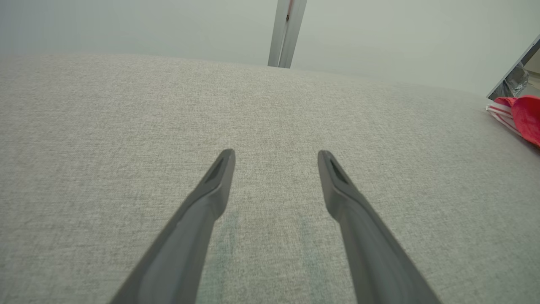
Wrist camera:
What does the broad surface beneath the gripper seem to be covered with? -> It seems to be covered with a woven fabric.
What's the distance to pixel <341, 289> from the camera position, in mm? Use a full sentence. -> From where the picture was taken, pixel <341, 289> is about 112 millimeters away.
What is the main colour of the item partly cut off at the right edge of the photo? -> Red
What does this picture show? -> Two gripper fingers reach over a mostly bare, light grey surface, with a pale panel and a metal strip behind it and a red item at the right edge.
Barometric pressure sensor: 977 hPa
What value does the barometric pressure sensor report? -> The barometric pressure sensor reports 977 hPa.
